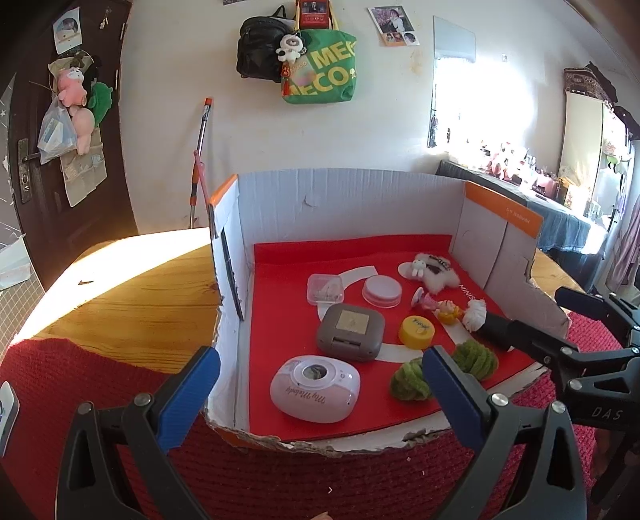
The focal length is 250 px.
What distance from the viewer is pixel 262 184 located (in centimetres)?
22.1

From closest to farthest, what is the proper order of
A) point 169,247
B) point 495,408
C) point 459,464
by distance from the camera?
point 495,408
point 459,464
point 169,247

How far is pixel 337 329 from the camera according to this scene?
0.170 m

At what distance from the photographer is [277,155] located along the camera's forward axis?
105.5 centimetres

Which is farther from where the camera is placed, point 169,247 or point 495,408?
point 169,247

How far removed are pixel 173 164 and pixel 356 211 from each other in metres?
1.207

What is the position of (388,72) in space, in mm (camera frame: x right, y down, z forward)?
(322, -983, 833)

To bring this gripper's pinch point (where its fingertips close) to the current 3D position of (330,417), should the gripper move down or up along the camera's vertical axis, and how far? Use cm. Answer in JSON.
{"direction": "down", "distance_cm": 3.7}

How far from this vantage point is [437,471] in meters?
0.098

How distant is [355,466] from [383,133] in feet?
4.120

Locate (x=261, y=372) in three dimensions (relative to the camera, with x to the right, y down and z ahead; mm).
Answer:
(-41, 66, 158)

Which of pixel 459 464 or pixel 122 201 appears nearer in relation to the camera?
pixel 459 464

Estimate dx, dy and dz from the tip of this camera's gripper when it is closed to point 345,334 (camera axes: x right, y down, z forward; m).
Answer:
(0.017, 0.004, 0.035)

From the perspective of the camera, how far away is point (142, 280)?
0.824 ft

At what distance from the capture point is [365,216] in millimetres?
261

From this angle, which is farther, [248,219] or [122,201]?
[122,201]

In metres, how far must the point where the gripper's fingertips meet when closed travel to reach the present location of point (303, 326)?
0.067

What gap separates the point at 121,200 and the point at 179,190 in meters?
0.400

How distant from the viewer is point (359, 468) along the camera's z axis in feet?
0.348

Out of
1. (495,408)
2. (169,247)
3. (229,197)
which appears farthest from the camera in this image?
(169,247)

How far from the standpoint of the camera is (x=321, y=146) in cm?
104.6

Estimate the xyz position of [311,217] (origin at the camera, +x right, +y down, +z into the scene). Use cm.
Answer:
(-1.0, -6.3, 25.1)

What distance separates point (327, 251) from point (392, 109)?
1098 millimetres

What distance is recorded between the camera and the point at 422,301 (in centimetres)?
21.1

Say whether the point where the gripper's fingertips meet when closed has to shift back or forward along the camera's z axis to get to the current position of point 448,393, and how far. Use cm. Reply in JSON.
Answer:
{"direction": "back", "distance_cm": 5.4}

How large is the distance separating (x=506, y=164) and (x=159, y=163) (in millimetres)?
1833

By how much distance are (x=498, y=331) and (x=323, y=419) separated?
0.152 metres
